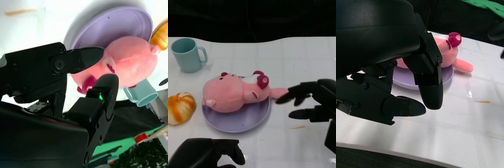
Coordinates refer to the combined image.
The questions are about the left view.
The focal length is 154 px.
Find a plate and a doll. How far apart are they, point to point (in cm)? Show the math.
Plate: pixel (123, 27), depth ≈ 31.6 cm
Doll: pixel (130, 63), depth ≈ 27.8 cm
Difference across the image ≈ 8.3 cm
Depth difference = 31.6 - 27.8 = 3.8 cm
Distance = √(difference across the image² + depth difference²) = √(8.3² + 3.8²) = 9.1 cm
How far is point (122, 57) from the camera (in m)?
0.276
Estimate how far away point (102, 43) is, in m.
0.332
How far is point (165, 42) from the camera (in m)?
0.360
